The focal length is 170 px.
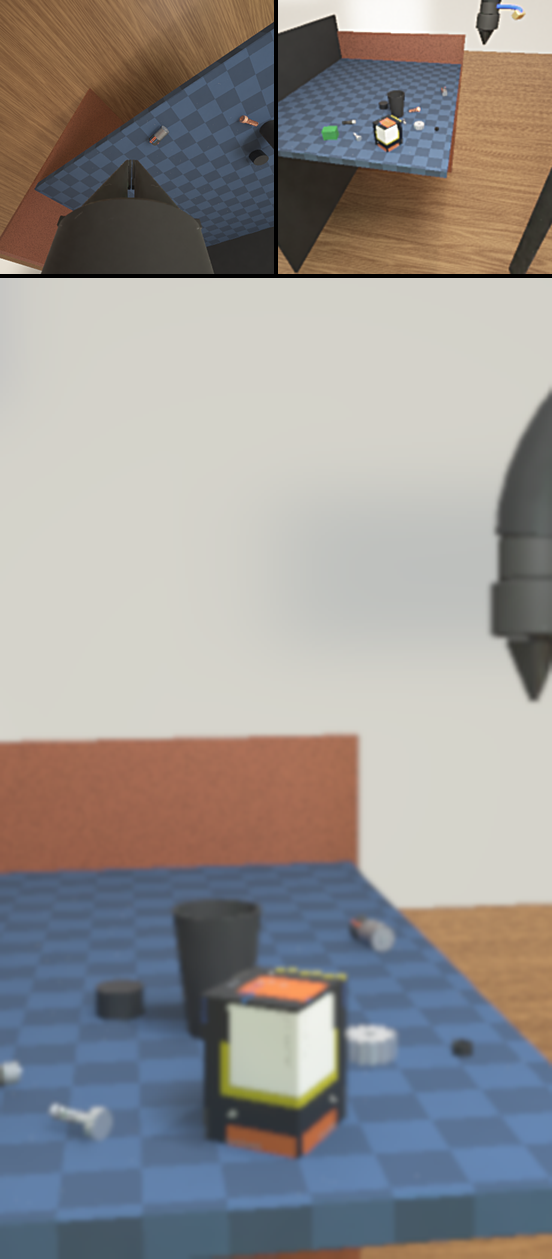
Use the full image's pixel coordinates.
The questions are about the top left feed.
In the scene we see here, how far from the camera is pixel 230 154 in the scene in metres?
0.49

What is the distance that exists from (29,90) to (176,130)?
1.35m

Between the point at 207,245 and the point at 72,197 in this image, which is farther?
the point at 207,245

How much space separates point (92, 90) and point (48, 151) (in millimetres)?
848

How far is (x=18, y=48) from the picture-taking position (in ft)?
3.67

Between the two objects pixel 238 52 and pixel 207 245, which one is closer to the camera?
pixel 238 52

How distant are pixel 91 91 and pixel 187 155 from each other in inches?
40.96

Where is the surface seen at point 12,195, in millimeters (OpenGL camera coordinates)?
(-1568, -731, -2111)

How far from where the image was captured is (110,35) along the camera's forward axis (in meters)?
1.09

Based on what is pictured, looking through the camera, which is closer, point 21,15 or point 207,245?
point 207,245

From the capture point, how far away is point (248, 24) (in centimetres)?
107.2

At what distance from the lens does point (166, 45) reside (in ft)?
3.72

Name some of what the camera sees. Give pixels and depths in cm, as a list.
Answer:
- battery [159, 135]: 40.9 cm
- bolt [249, 121]: 40.4 cm
- cap [258, 157]: 46.4 cm

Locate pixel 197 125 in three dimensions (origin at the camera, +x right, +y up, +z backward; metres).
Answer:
(0.154, 0.032, -0.423)

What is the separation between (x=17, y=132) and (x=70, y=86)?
73.0 cm

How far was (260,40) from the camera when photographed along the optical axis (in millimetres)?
309

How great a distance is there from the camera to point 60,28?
3.451ft

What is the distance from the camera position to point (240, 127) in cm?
43.2
